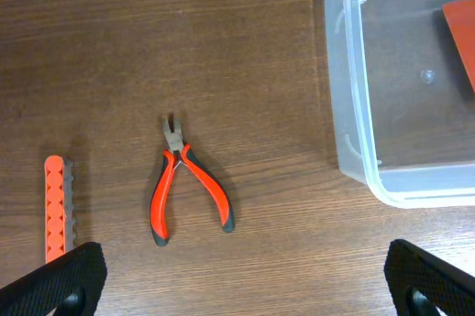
Counting only the direction the gripper points, the container near <436, 155> is ahead of the jaw tips by 16.1 cm.
The arm's lateral step to align the jaws with the container near <436, 155> is 16.6 cm right.
